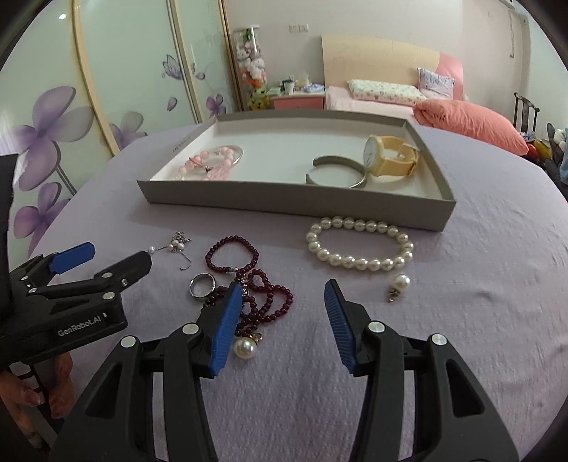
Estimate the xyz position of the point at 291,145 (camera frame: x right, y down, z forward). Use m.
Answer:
(0.011, -0.116, 0.285)

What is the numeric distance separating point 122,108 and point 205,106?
0.801m

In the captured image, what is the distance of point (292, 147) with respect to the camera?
0.921 feet

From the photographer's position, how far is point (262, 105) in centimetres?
183.0

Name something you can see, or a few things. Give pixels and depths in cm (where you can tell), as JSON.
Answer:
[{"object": "grey shallow box", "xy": [284, 206], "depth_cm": 18.5}, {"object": "metal bangle", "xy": [337, 172]}, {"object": "silver ring", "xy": [202, 284]}, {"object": "pearl pendant", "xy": [399, 284], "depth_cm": 12.7}, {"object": "large loose pearl", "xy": [245, 347], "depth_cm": 11.0}, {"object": "pearl bracelet", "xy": [359, 245]}]

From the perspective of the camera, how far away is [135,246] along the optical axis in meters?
0.188

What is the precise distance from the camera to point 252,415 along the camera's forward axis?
0.291ft

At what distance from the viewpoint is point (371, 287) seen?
5.40 inches

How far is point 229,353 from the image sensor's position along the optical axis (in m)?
0.117

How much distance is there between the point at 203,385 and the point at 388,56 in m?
2.345

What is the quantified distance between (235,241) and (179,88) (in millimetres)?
1457

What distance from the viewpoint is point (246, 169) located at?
253 mm

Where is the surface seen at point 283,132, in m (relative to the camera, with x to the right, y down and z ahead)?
(0.001, -0.155, 0.321)

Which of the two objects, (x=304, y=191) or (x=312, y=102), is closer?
(x=304, y=191)

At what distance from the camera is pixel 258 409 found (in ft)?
0.299

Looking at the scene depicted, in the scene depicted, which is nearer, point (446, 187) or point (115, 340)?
point (115, 340)

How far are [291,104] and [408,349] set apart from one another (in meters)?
1.981

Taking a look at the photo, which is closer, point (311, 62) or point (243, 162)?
point (243, 162)
